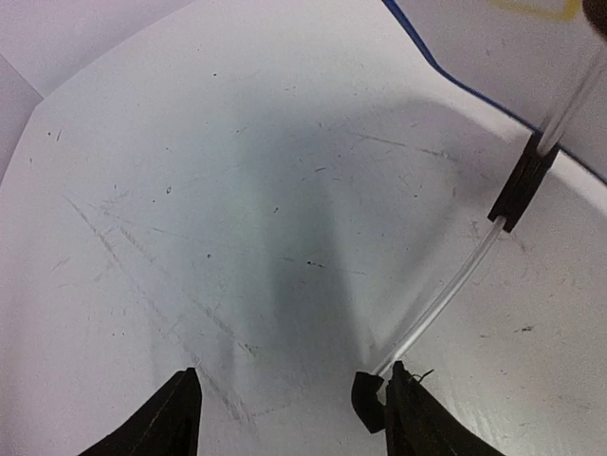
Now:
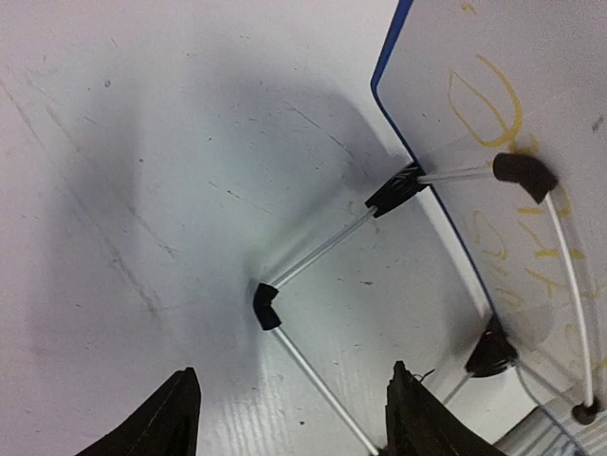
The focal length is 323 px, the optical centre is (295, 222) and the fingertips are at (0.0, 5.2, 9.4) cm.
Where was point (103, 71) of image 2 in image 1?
[163, 180]
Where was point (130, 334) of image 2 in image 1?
[219, 445]
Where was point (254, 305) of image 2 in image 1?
[353, 404]
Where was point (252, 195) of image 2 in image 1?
[339, 258]
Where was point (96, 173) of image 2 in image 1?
[168, 280]
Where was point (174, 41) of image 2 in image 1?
[222, 125]
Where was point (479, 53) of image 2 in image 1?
out of view
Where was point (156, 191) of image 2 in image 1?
[228, 284]
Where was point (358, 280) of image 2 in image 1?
[510, 330]
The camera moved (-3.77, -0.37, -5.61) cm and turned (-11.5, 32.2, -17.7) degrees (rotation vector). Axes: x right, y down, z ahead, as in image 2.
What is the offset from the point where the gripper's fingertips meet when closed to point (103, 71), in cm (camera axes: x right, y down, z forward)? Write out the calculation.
Match in image 1: (163, 180)
Lens distortion: too large to triangulate
Depth by eye ≈ 17.8 cm
Right of the camera ≈ -13.1 cm
Down from the camera ≈ -10.3 cm
Offset = (right, down, depth) − fingertips = (-13.1, -10.3, 17.8) − (0.0, 5.2, 9.4) = (-13.1, -15.5, 8.4) cm
Would the fingertips close on that exact spot? no
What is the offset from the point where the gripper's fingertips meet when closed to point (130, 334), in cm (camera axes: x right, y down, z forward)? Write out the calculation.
Match in image 1: (219, 445)
Lens distortion: large, but it mostly cancels out here
Corrected for the turn = (219, 445) rotated by (11.5, -32.2, 17.7) degrees = (-89, 357)
Parallax in x = -89 − 130 = -219 px
Pixels from centre = -89 − 295 = -384 px
Depth = (focal length × move right − pixels from centre × move ahead) / parallax = (323 × (-3.77) − (-384) × (-5.61)) / (-219) = (-1217.71 − 2154.24) / (-219) = -3371.95 / (-219) = 15.4 cm
Right of the camera ≈ -9.0 cm
Down from the camera ≈ 6.2 cm
Offset = (right, down, depth) − fingertips = (-9.0, 6.2, 15.4) − (0.0, 5.2, 9.4) = (-9.0, 1.0, 6.0) cm
Would the fingertips close on that exact spot? no
